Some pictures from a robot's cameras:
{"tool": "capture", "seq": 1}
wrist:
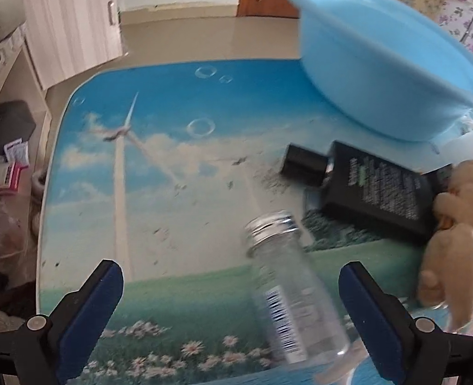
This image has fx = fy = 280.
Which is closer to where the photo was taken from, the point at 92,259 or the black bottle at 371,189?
point at 92,259
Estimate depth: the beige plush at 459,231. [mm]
136
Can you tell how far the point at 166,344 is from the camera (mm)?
130
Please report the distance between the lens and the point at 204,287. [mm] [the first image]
150
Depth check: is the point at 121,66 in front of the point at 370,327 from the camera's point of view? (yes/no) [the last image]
No.
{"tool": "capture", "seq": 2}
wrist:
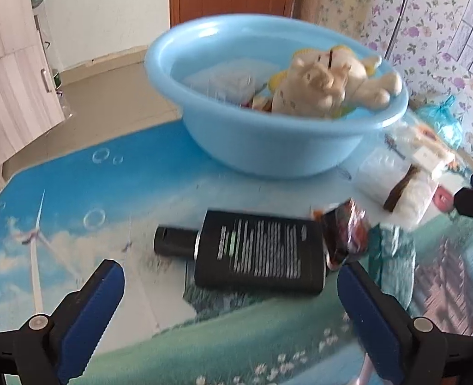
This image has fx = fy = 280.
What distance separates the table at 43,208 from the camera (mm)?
223
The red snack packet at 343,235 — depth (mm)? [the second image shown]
194
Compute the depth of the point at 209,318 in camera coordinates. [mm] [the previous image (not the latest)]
141
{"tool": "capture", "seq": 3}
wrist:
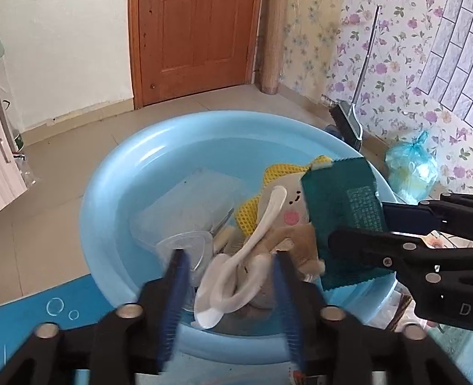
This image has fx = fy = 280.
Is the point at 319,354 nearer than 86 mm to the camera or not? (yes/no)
Yes.
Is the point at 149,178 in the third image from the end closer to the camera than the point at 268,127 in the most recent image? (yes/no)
Yes.
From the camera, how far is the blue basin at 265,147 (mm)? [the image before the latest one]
208
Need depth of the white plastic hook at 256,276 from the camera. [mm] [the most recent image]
155
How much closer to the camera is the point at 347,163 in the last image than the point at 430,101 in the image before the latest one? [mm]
1012
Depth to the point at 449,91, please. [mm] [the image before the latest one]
1059
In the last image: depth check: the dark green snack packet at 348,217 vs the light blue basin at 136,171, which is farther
light blue basin
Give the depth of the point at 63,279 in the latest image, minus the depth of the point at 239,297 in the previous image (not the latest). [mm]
574
